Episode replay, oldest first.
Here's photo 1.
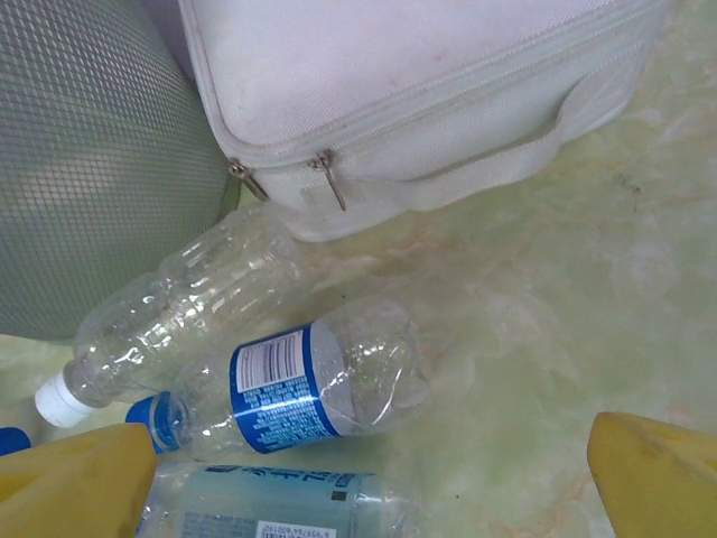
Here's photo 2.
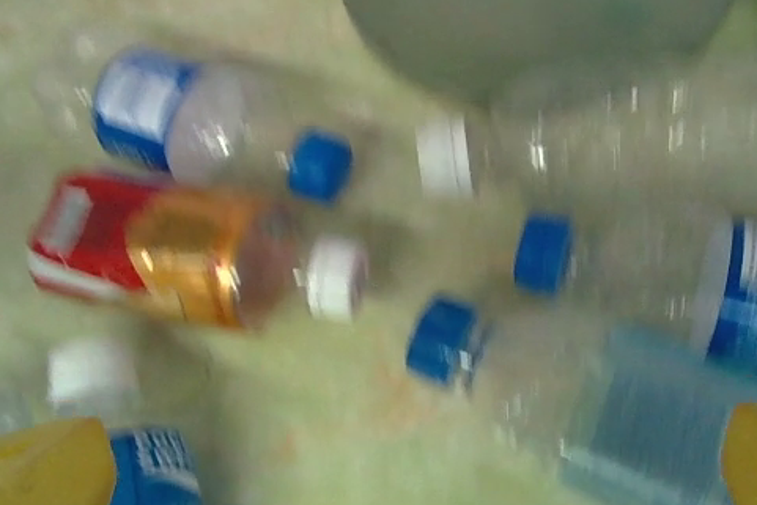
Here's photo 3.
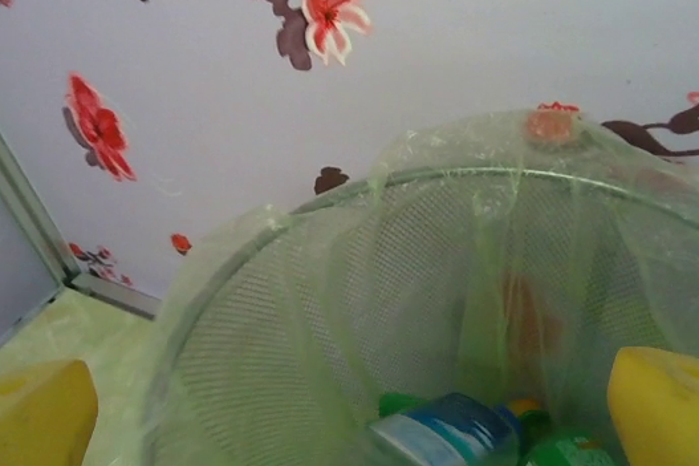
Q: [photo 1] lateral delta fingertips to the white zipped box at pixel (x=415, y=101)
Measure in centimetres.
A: right by 2.3
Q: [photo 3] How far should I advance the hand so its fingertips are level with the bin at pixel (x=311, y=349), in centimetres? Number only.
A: 16.4
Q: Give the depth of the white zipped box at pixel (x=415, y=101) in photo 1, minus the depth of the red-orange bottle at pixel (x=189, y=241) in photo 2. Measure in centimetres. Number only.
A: -3.2
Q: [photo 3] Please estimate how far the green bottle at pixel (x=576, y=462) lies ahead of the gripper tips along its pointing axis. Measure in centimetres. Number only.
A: 12.4
